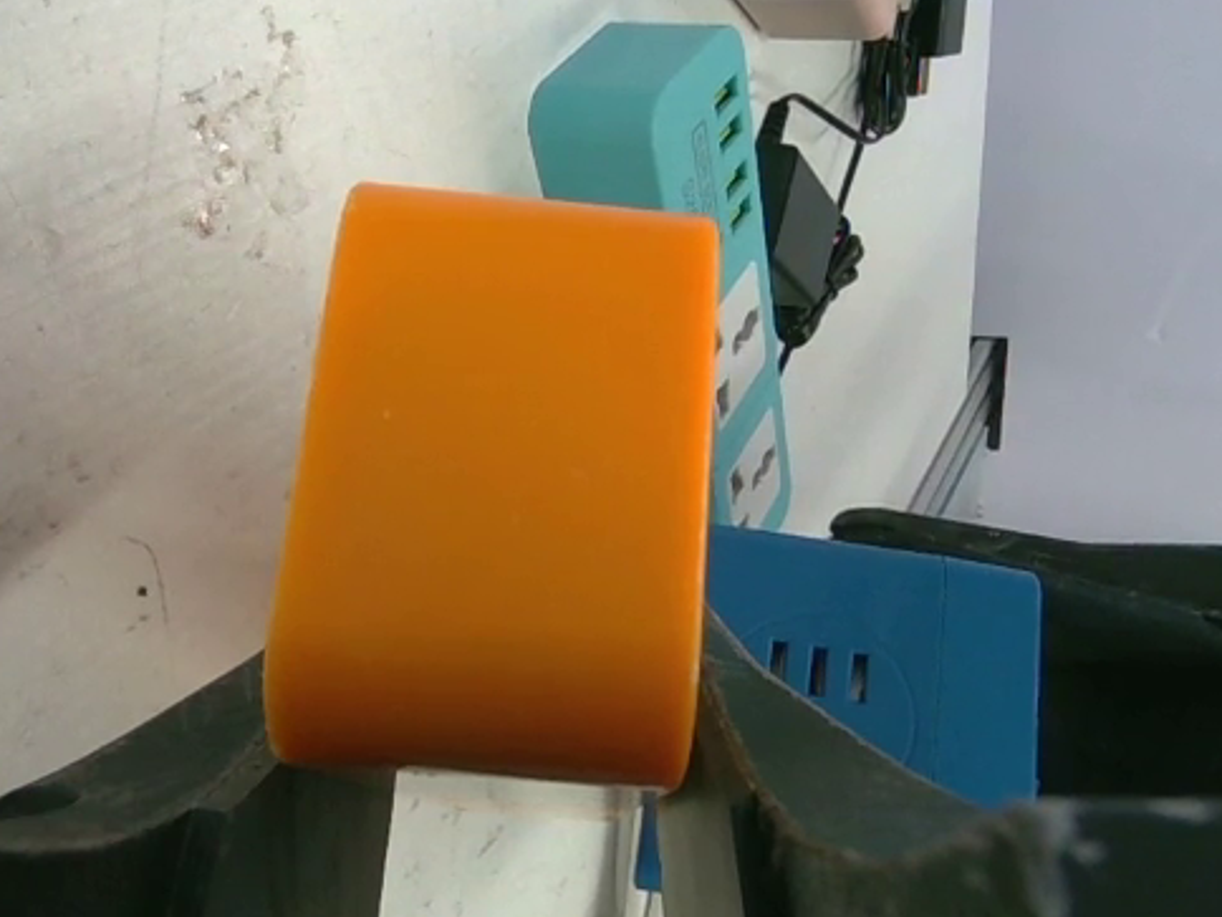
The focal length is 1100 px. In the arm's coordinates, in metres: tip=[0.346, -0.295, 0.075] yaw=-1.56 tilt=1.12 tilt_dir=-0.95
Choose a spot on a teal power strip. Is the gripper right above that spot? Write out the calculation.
Teal power strip: at (637, 107)
Going straight down, the gripper lands at: (197, 501)
Offset right in the image: about 0.100 m
Offset up in the image: about 0.061 m
Image right, in the arm's axes = (cos(yaw), sin(yaw)) = (cos(-1.56), sin(-1.56)) = (0.011, -1.000)
Image up, in the arm's axes = (-sin(yaw), cos(yaw)) = (1.000, 0.011)
Move = offset right * image right + offset up * image up = 0.100 * (0.011, -1.000) + 0.061 * (1.000, 0.011) = (0.062, -0.099) m
New position = tip + move = (0.346, -0.295) + (0.062, -0.099) = (0.408, -0.394) m
Length of the move = sqrt(0.062^2 + (-0.099)^2) = 0.117 m
Lined up (within 0.02 m)? 0.117 >= 0.02, so no
